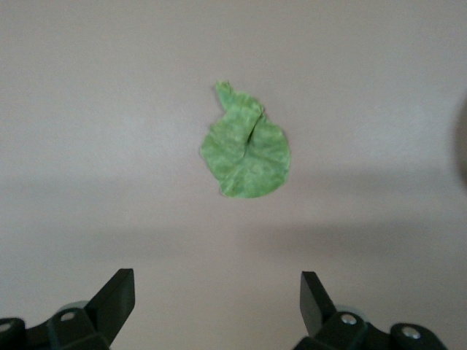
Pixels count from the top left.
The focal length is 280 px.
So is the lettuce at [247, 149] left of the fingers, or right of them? right
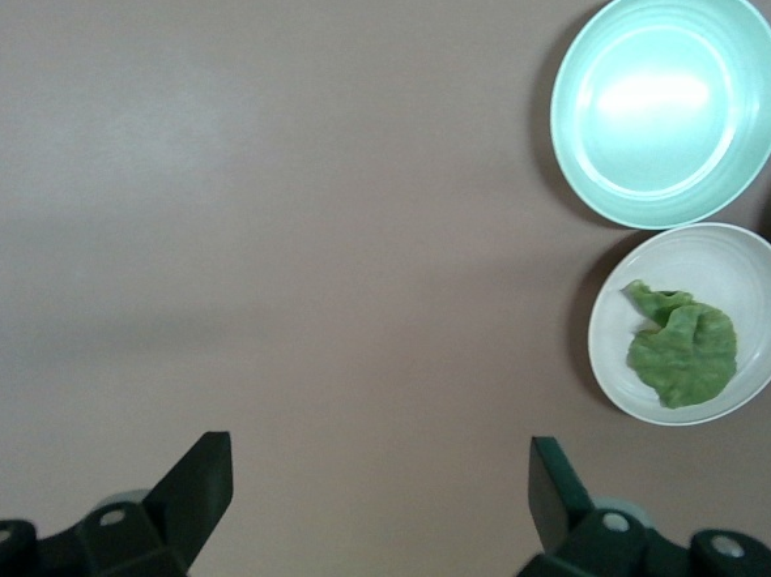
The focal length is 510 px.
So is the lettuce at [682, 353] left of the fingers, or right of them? right
